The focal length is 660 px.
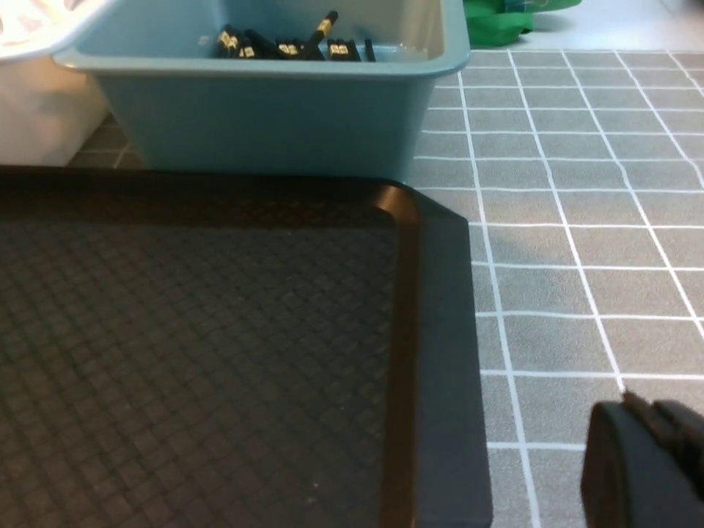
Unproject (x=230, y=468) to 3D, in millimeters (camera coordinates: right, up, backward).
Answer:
(-47, -80, -262)

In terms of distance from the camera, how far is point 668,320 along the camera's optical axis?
32.9 cm

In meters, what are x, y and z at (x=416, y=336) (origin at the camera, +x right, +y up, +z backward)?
(0.027, -0.031, -0.282)

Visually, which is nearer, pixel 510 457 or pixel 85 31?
pixel 510 457

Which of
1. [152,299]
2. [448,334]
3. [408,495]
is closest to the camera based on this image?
[408,495]

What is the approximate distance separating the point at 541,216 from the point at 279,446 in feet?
0.735

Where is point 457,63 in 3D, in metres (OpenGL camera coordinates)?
(0.058, 0.110, -0.364)

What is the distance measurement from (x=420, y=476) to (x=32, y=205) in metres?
0.304

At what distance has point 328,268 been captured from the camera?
0.360m

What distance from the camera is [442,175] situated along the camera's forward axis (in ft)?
1.457

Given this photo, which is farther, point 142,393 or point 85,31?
point 85,31

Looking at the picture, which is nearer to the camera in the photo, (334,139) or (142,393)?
(142,393)

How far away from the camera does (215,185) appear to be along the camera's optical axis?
0.414 meters

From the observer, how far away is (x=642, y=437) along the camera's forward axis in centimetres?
9.3

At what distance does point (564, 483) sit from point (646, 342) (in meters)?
0.097

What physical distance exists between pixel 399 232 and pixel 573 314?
10.8cm

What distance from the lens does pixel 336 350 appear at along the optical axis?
311mm

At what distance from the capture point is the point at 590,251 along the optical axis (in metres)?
0.376

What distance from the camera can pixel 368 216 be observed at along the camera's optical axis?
398 millimetres

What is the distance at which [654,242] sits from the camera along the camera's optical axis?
381 mm

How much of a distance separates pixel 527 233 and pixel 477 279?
0.055 meters

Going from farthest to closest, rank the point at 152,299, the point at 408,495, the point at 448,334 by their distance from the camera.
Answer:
the point at 152,299, the point at 448,334, the point at 408,495

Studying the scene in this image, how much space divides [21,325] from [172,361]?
0.267 ft
